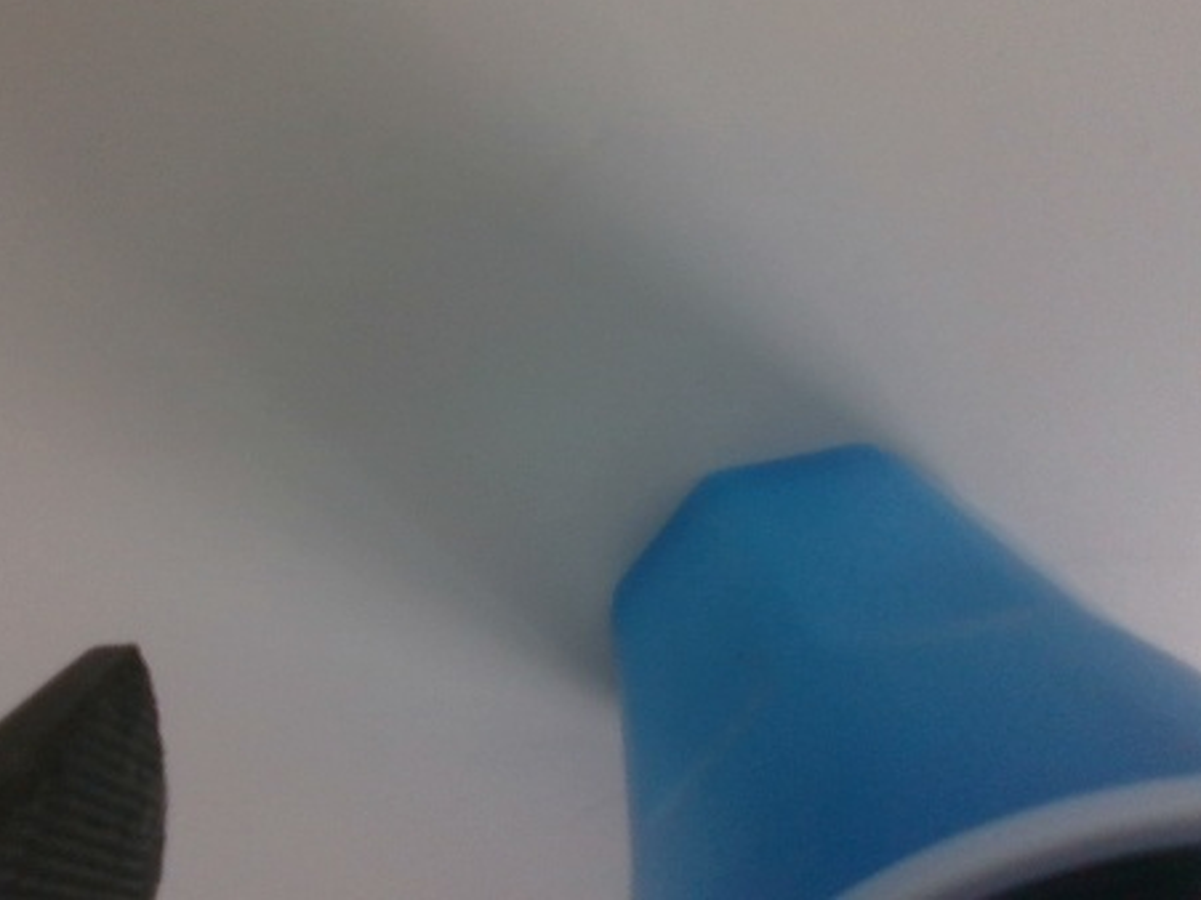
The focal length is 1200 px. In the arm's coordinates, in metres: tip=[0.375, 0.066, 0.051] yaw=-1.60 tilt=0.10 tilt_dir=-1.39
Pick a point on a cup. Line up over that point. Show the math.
Cup: at (922, 701)
Going straight down, the gripper lands at: (505, 604)
Gap right in the picture ~ 0.035 m
Gap up in the picture ~ 0.007 m (measured in the arm's xy plane; from this camera angle, the point appears below the landing spot)
Picture right, in the arm's axes = (cos(yaw), sin(yaw)) = (cos(-1.60), sin(-1.60)) = (-0.029, -1.000)
Picture up, in the arm's axes = (-sin(yaw), cos(yaw)) = (1.000, -0.029)
Move = gap right * picture right + gap up * picture up = 0.035 * (-0.029, -1.000) + 0.007 * (1.000, -0.029) = (0.006, -0.035) m
New position = tip + move = (0.375, 0.066) + (0.006, -0.035) = (0.381, 0.031) m
Length of the move = sqrt(0.006**2 + (-0.035)**2) = 0.036 m
Lined up before moving (within 0.02 m)? 0.036 >= 0.02, so no
